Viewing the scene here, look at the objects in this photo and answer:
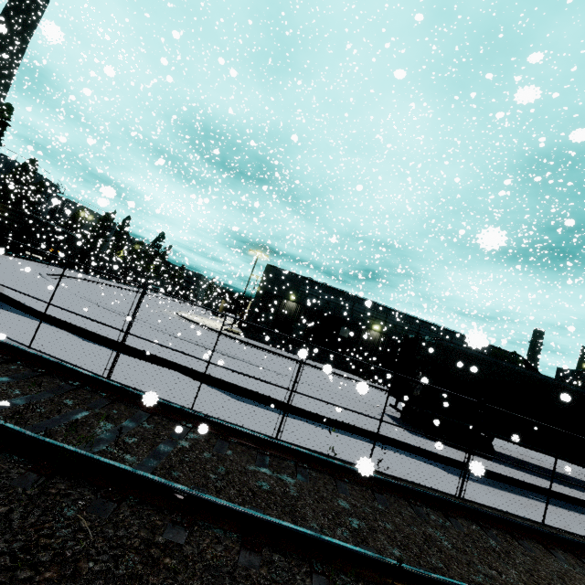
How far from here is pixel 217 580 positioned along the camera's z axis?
237 centimetres

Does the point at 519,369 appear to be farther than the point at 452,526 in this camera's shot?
Yes

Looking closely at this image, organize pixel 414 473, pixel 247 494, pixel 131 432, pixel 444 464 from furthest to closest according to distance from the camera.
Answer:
pixel 444 464, pixel 414 473, pixel 131 432, pixel 247 494

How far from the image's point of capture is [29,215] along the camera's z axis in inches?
1256

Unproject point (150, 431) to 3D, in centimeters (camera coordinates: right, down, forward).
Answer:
(-212, 208, 437)

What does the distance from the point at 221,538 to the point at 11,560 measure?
1.56m

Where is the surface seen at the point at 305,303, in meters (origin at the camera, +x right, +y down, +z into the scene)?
(1.39, 1.10, 30.66)

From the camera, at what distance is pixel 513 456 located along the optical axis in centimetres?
1366

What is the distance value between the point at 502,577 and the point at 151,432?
16.7 feet

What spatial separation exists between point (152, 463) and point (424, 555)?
358 cm

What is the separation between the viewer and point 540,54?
3561 millimetres

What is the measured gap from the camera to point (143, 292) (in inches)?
248

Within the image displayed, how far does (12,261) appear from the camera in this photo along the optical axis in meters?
24.3

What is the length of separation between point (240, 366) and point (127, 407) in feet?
24.5

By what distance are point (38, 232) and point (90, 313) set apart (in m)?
30.9

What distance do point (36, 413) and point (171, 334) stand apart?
10806mm

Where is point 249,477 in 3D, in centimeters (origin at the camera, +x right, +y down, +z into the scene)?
(-59, 257, 406)

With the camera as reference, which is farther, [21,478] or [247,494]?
[247,494]

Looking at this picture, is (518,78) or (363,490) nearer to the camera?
(363,490)

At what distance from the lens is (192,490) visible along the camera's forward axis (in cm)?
298

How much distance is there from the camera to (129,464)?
344 centimetres

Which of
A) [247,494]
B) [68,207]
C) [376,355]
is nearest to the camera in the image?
[247,494]

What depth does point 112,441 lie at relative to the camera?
3.80 meters
